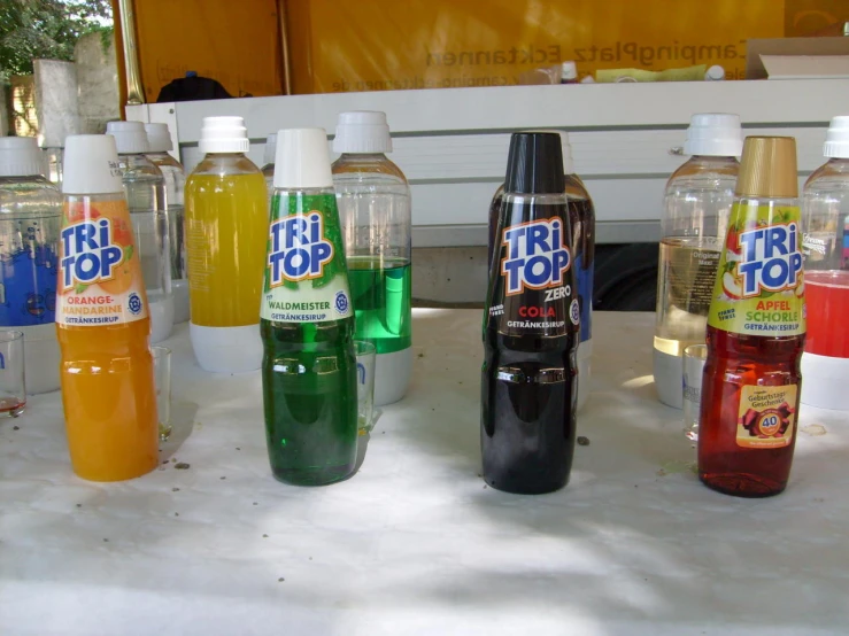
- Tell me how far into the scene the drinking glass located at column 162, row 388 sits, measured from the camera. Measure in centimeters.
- 96.7 centimeters.
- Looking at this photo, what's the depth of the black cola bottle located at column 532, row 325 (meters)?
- 0.830 meters.
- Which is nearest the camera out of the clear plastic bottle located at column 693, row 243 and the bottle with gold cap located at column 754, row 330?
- The bottle with gold cap.
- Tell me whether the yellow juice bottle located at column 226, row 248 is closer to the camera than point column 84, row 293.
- No.
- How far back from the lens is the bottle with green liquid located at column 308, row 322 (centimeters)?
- 84.2 centimeters.
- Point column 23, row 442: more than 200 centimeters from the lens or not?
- No.
